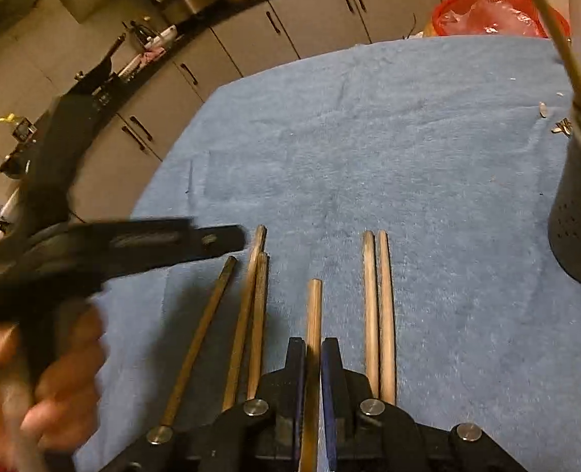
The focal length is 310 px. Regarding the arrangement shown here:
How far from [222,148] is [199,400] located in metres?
0.30

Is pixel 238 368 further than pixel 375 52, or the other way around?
pixel 375 52

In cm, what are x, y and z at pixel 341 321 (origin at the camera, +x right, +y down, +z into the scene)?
(3.1, 5.3, 18.6)

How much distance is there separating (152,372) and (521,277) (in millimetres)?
282

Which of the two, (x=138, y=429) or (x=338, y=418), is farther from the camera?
(x=138, y=429)

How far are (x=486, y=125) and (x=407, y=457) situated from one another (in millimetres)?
270

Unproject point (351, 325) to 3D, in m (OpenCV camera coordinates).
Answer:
(0.037, 0.054, 0.182)

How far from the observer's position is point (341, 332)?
0.596 ft

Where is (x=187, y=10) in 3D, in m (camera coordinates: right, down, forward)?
(-0.523, -1.128, 1.194)

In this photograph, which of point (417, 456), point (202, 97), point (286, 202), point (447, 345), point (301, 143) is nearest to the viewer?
point (417, 456)

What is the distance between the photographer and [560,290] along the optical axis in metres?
0.13

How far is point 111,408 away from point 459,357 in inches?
11.41

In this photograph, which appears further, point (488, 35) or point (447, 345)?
point (488, 35)

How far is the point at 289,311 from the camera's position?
20.7cm

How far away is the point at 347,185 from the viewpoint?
25.0 centimetres

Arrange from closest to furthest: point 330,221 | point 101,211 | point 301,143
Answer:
point 330,221 → point 301,143 → point 101,211

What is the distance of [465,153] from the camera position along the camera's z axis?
21.8 cm

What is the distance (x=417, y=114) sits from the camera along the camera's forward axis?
0.27 metres

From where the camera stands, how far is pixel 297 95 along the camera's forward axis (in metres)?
0.39

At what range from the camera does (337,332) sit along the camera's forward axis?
0.18m

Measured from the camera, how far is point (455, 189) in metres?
0.20

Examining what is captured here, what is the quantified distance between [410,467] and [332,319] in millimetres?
137

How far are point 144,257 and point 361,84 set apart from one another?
320mm
